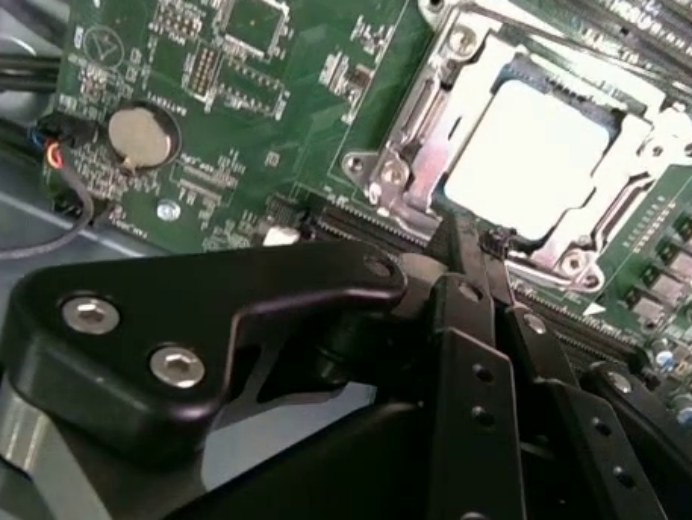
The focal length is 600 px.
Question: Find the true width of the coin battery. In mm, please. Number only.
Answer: 23

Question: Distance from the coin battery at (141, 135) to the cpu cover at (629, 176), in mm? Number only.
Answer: 158

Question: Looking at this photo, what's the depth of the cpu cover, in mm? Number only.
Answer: 195

